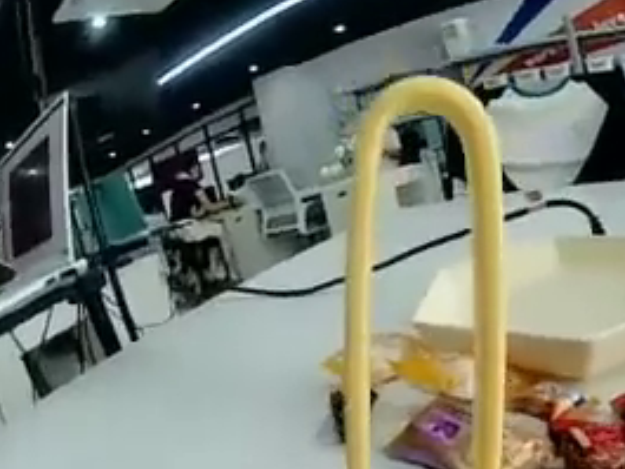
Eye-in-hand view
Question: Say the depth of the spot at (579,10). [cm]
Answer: It's roughly 419.8 cm from the lens.

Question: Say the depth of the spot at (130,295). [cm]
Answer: It's roughly 196.5 cm from the lens.

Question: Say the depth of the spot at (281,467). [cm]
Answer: It's roughly 22.9 cm from the lens.

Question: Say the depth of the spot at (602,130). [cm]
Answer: It's roughly 93.9 cm from the lens.

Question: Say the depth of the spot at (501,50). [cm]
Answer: It's roughly 469.8 cm from the lens.

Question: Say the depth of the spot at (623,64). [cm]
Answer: It's roughly 382.6 cm from the lens.

